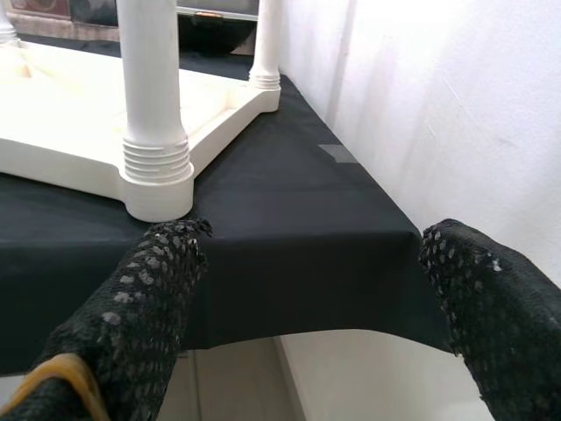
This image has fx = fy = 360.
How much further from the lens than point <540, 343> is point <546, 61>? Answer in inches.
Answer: around 7.5 in
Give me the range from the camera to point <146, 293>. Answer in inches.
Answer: around 2.7 in
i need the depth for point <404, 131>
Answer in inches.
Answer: around 16.1 in
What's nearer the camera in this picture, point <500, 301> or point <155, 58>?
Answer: point <500, 301>
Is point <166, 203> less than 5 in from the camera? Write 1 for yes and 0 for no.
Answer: 0
